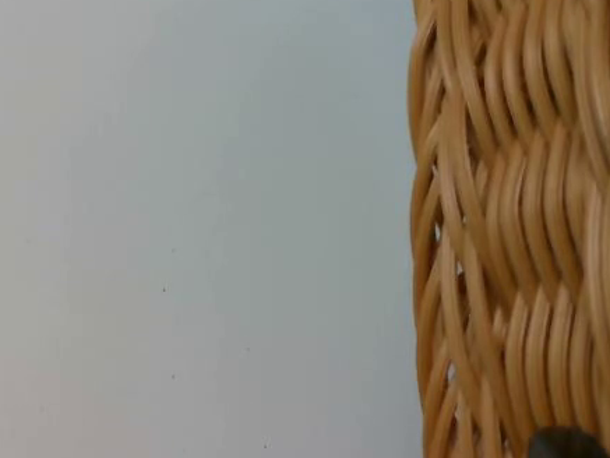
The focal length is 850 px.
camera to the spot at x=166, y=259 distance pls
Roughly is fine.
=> about 0.32 meters
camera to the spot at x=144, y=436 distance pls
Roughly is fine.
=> about 0.29 meters
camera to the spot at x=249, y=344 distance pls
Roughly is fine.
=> about 0.32 meters
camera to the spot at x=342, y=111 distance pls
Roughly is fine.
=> about 0.38 meters
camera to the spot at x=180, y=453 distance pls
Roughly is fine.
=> about 0.30 meters
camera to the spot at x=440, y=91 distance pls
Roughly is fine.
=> about 0.14 meters
